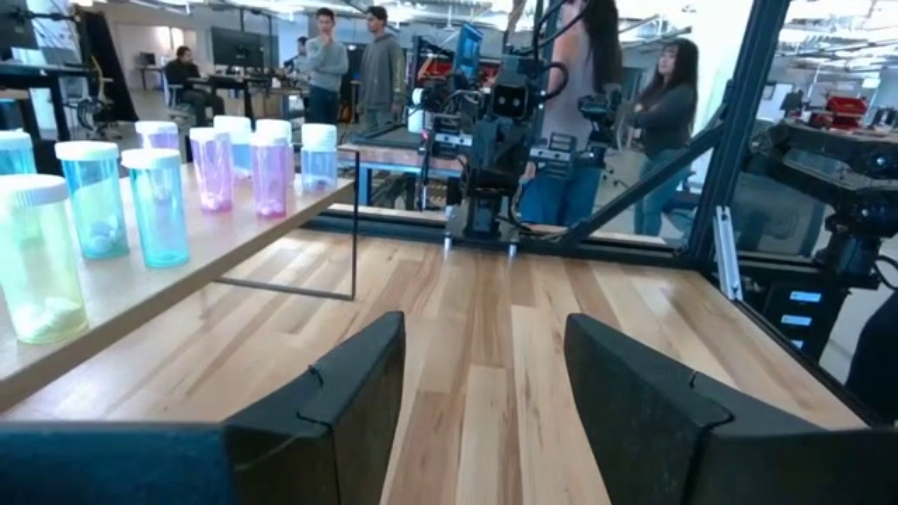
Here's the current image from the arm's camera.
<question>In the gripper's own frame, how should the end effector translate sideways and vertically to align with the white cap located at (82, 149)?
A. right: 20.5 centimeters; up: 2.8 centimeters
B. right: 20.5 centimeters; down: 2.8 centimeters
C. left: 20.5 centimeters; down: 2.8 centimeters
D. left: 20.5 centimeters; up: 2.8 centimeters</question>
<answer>D</answer>
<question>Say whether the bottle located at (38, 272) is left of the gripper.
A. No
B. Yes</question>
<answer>B</answer>
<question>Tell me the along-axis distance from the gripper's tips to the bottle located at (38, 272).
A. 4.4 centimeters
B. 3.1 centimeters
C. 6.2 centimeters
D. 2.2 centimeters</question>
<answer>C</answer>
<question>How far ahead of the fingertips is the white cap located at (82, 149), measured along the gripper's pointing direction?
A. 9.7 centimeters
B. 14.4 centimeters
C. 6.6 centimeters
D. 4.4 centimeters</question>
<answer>B</answer>
